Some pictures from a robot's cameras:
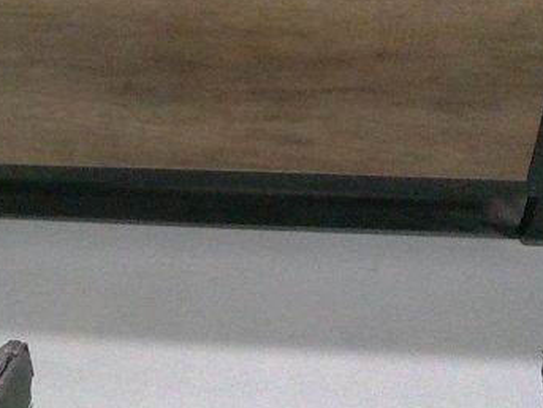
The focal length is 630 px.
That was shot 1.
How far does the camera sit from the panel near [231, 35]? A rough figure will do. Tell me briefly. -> About 37 in from the camera.
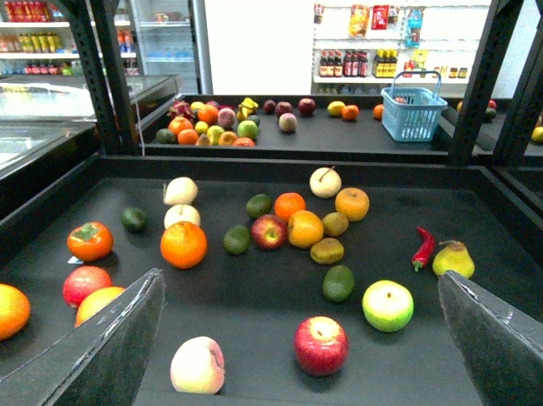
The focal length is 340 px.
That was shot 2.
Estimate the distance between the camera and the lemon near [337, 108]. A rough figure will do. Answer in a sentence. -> The depth is 66 in.
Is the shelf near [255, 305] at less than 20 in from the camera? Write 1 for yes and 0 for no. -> 0
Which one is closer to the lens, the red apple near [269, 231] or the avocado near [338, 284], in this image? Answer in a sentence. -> I'd say the avocado.
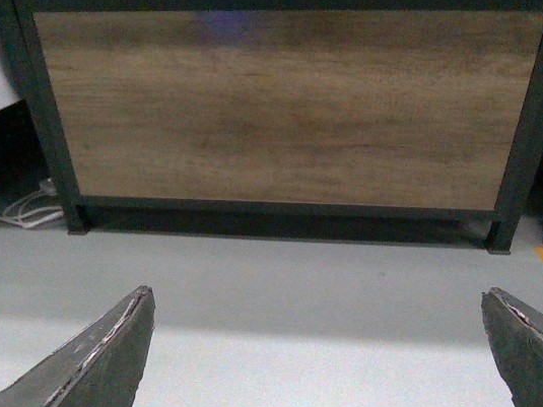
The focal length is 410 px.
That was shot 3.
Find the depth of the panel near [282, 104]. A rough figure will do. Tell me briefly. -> Somewhere near 32 in.
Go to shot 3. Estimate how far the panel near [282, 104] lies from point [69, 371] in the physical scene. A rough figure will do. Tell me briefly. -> Somewhere around 31 in.
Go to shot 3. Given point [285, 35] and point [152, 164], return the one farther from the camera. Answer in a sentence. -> It would be point [152, 164].
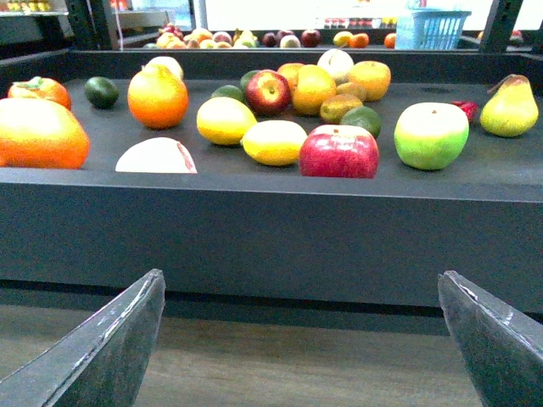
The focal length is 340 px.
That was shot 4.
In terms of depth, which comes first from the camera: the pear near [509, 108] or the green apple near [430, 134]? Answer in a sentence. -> The green apple is closest.
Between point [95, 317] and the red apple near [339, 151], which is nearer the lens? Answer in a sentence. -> Point [95, 317] is in front.
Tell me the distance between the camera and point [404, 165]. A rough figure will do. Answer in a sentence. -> I'd say 16 in.
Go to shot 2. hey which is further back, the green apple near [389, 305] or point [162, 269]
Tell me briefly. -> Point [162, 269], I'd say.
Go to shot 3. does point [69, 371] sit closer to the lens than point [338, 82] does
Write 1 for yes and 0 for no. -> 1
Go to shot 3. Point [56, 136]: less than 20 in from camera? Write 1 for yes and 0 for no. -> 0
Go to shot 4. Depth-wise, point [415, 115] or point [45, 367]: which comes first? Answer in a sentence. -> That's point [45, 367].
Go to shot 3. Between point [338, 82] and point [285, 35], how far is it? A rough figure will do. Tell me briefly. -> Straight line: 5 in.
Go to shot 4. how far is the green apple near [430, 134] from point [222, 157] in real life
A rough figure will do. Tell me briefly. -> Approximately 10 in.
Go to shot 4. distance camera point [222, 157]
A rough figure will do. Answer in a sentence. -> The depth is 17 in.
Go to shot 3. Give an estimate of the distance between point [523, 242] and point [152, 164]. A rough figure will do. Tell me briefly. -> About 36 in, straight-line.
